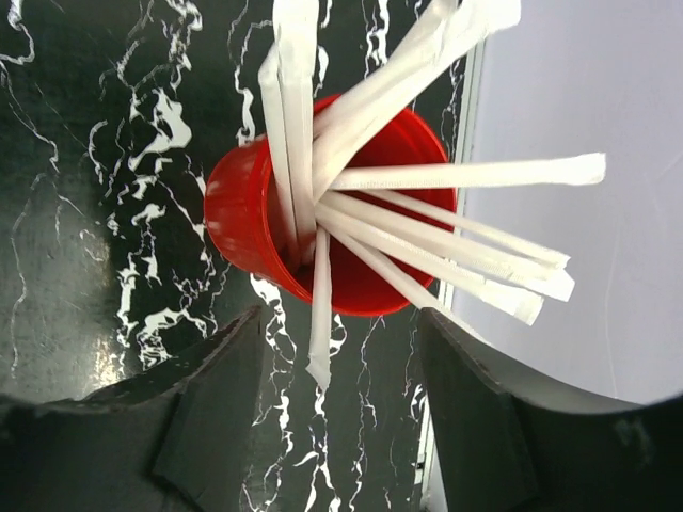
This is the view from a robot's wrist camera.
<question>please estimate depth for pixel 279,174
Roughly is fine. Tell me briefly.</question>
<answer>Seen from the camera, pixel 279,174 lies at a depth of 0.18 m.</answer>
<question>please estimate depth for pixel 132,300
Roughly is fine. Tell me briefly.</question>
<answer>Seen from the camera, pixel 132,300 lies at a depth of 0.29 m.</answer>
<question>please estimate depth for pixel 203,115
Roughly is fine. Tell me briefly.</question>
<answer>Seen from the camera, pixel 203,115 lies at a depth of 0.30 m.</answer>
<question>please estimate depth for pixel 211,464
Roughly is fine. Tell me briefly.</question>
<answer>Seen from the camera, pixel 211,464 lies at a depth of 0.09 m.</answer>
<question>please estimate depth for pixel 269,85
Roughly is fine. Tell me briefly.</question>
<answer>Seen from the camera, pixel 269,85 lies at a depth of 0.13 m.</answer>
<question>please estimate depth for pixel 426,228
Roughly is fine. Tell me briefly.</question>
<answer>Seen from the camera, pixel 426,228 lies at a depth of 0.21 m.</answer>
